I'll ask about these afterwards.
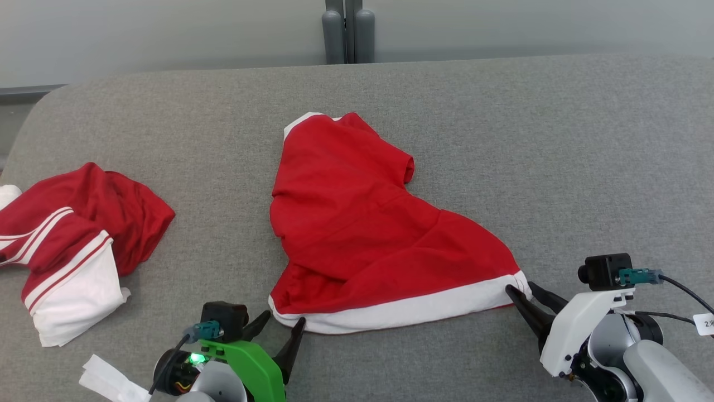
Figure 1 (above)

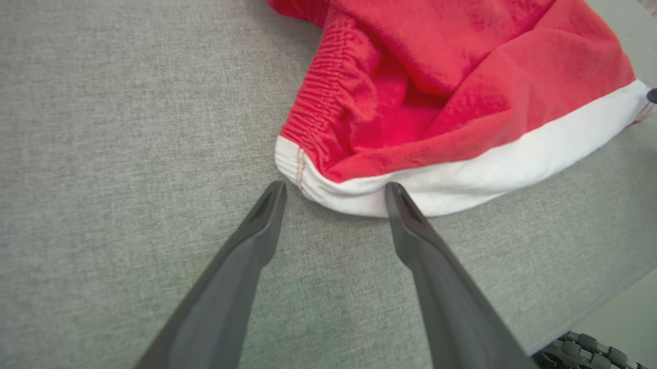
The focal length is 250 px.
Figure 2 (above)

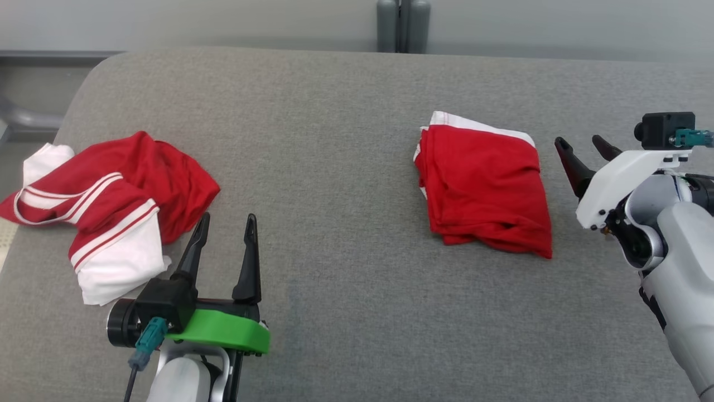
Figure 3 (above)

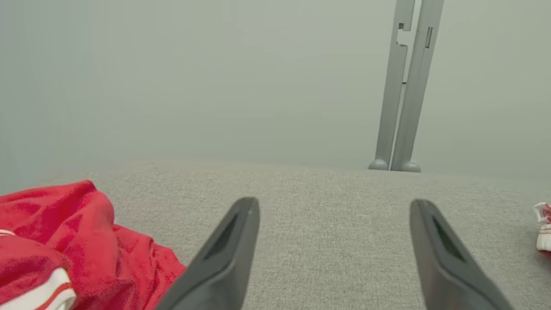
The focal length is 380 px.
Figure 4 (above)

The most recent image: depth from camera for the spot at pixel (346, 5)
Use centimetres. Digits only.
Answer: 66.6
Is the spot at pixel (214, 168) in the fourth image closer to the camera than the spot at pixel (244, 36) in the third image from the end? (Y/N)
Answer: N
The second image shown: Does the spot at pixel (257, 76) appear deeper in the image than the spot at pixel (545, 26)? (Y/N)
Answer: N
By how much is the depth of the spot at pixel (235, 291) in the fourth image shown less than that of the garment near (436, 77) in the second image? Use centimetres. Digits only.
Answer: 3.6
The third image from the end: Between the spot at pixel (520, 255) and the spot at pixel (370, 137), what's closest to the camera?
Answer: spot at pixel (370, 137)
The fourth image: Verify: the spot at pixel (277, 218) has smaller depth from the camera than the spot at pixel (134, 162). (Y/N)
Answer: Y
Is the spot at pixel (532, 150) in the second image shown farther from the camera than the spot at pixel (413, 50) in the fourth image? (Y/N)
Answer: N
